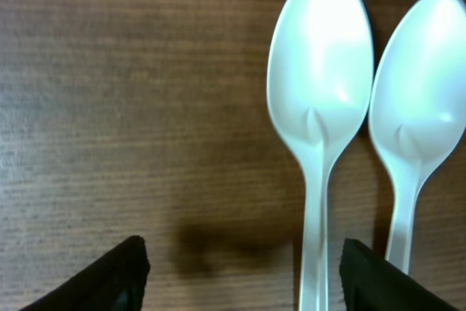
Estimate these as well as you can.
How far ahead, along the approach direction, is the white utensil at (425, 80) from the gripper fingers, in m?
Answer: About 0.033 m along the axis.
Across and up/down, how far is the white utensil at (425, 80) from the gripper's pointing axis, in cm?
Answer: Move 6.3 cm right and 4.6 cm up.
